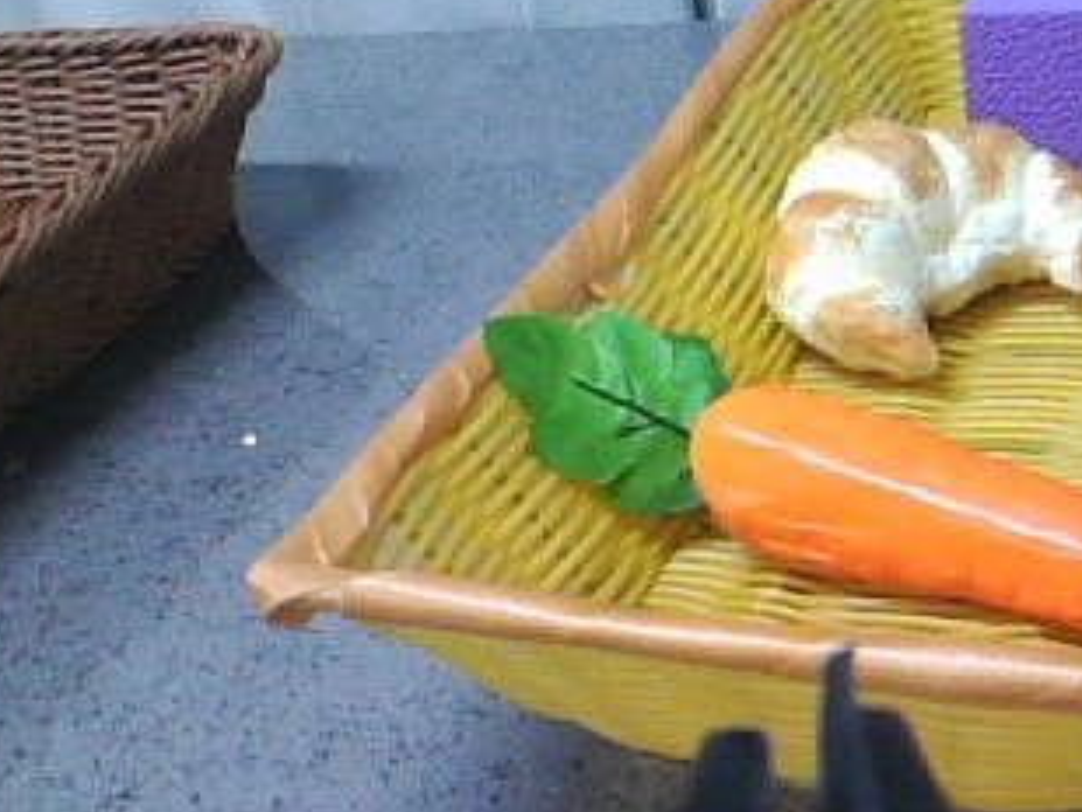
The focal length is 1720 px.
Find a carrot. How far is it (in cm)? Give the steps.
Pixel: (845, 491)
Endpoints: (957, 600), (998, 458)
Size in the image = √((998 − 957)² + (600 − 458)²) = 148 px
True size ≈ 3.2 cm
Depth = focal length × true size / size in the image = 1720 × 3.2 / 148 = 37.2 cm
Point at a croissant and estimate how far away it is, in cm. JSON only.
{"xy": [908, 222], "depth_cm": 47.1}
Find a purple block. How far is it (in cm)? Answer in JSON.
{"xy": [1062, 22], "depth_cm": 51.1}
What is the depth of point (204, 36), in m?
0.62
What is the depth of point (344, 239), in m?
0.62
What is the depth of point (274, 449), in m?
0.51
